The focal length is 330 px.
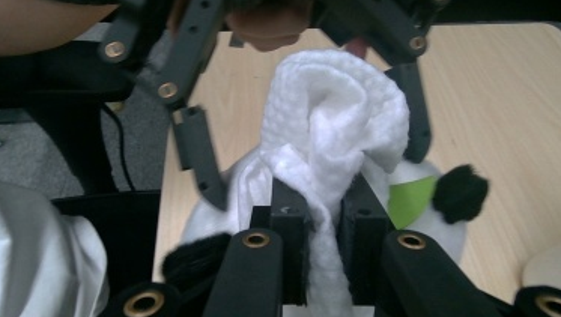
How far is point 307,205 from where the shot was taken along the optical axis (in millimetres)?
85

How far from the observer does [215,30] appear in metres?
0.128

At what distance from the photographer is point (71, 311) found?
32.5 cm

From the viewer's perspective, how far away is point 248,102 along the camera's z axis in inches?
16.63

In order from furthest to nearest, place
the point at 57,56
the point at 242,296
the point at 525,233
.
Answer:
the point at 57,56 > the point at 525,233 > the point at 242,296

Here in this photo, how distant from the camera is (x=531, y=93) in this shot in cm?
44.8

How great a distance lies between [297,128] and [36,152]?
1377mm

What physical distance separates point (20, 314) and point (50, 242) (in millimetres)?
76

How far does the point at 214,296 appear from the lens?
0.055 m

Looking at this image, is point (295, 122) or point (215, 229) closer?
point (295, 122)

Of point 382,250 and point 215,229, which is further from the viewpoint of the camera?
point 215,229

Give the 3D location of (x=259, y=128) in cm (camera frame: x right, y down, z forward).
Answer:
(-2.6, -3.7, 40.0)

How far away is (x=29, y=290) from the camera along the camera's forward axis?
0.313m

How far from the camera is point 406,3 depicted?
0.437 ft

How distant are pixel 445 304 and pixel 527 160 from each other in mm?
429

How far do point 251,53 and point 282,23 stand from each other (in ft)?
1.078

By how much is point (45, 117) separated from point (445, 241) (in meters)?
0.492

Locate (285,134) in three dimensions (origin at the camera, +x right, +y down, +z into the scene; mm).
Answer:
(1, -7, 93)

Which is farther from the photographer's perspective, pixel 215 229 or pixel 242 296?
pixel 215 229

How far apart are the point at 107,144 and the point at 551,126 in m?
1.238

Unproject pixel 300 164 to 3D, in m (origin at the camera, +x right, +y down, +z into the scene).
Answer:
(0.005, 0.002, 0.092)

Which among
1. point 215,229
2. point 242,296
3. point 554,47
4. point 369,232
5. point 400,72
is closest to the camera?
point 242,296

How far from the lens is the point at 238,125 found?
402 millimetres
